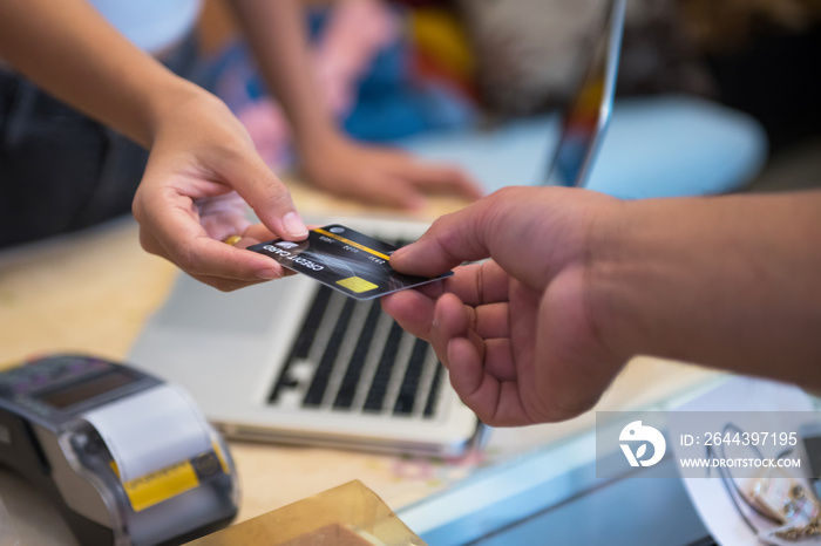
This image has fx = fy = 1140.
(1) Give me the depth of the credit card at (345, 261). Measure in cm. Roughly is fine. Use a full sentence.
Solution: The credit card at (345, 261) lies at roughly 56 centimetres from the camera.
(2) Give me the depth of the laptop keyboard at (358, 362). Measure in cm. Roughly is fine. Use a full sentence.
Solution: The laptop keyboard at (358, 362) lies at roughly 70 centimetres from the camera.
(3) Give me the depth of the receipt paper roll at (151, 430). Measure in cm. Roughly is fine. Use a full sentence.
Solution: The receipt paper roll at (151, 430) lies at roughly 56 centimetres from the camera.
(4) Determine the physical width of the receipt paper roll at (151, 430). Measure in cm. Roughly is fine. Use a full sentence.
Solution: The real-world width of the receipt paper roll at (151, 430) is close to 5 centimetres.
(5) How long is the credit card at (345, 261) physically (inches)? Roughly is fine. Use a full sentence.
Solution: The true length of the credit card at (345, 261), not its pixel size, is 4 inches.
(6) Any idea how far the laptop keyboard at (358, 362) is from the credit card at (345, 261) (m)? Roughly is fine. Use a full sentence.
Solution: From the laptop keyboard at (358, 362) to the credit card at (345, 261) it is 0.15 metres.
